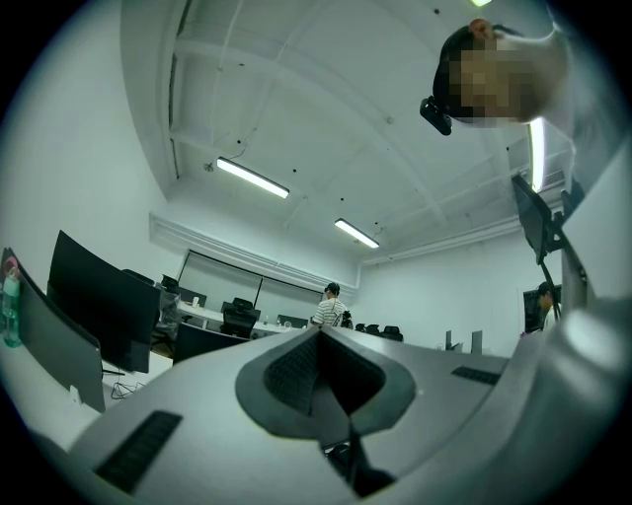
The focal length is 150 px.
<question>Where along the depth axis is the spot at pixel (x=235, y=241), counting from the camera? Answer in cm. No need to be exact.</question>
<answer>~307 cm</answer>
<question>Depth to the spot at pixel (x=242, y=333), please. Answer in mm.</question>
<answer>~1960 mm</answer>
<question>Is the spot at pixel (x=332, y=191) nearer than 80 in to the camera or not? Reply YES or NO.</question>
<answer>NO</answer>
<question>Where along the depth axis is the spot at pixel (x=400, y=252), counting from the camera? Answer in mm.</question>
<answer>~3351 mm</answer>
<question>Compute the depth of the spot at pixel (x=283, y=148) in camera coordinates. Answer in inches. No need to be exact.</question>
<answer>~83 in</answer>
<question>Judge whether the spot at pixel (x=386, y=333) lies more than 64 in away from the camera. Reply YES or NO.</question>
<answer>YES</answer>
